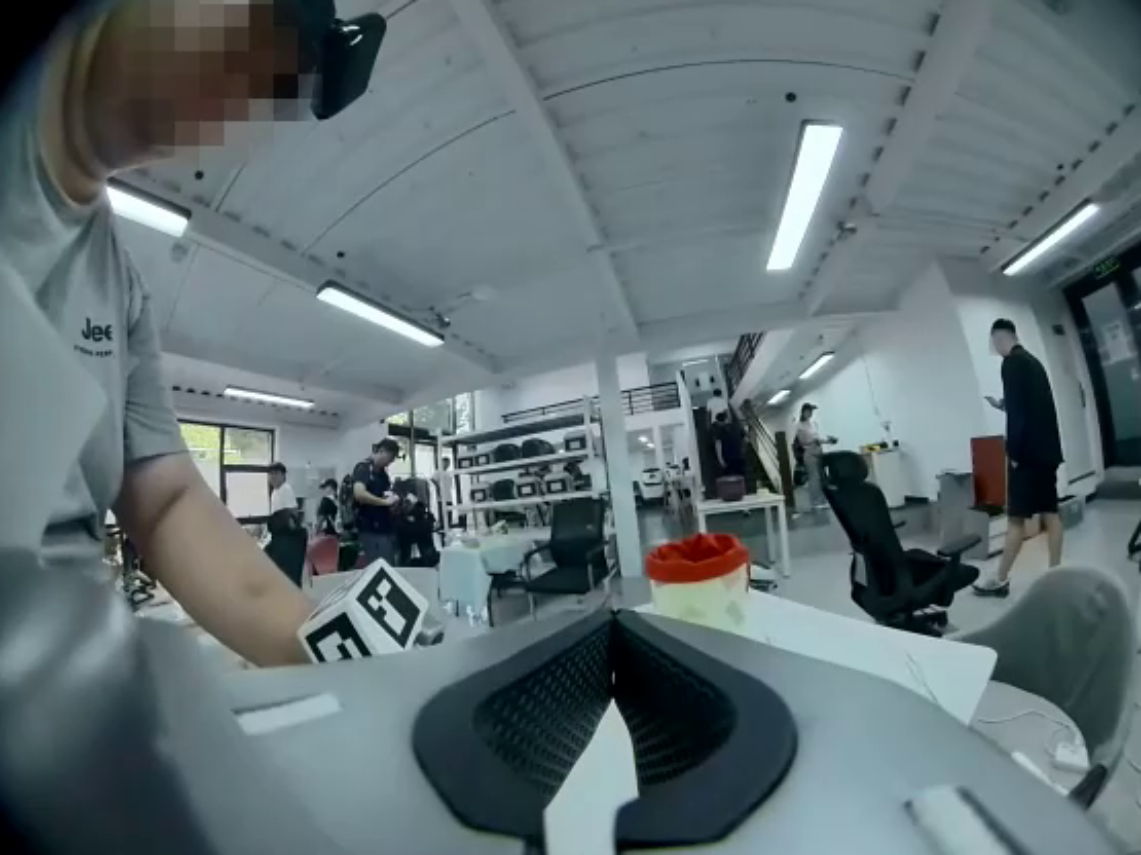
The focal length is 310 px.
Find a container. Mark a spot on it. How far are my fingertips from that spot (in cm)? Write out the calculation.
Where the fingertips would meet: at (598, 601), depth ≈ 10.7 cm
Container: at (702, 576), depth ≈ 47.5 cm
Ahead = object depth − fingertip depth = 47.5 − 10.7 = 36.8 cm
Right of the fingertips ≈ 14.4 cm
Down from the fingertips ≈ 14.4 cm
Total distance = √(ahead² + right² + down²) = √(36.8² + 14.4² + 14.4²) = 42.1 cm
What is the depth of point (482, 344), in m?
3.454
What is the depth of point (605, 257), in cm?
207.1
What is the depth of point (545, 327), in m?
3.339
